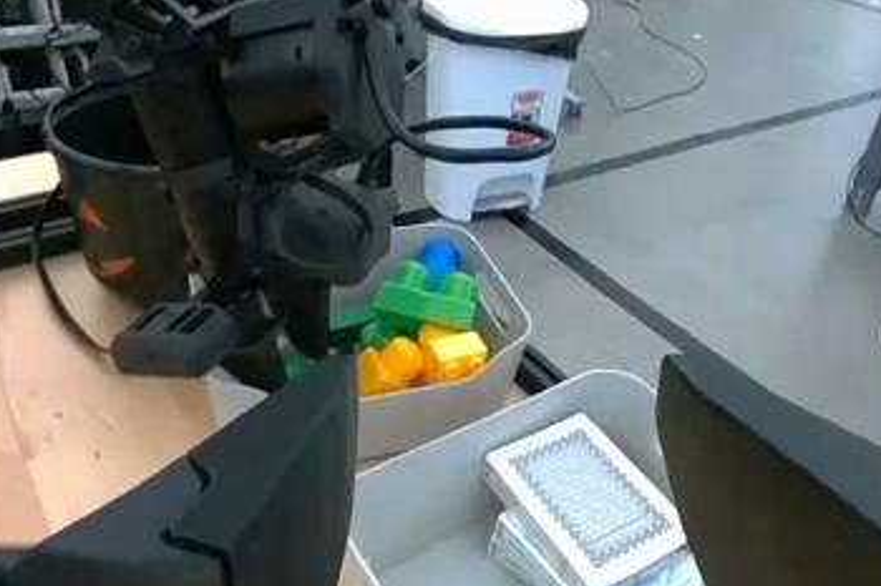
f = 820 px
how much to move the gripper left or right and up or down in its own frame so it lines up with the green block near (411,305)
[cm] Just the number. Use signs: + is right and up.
(-2.3, -16.0)
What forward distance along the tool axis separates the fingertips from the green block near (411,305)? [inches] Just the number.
14.8
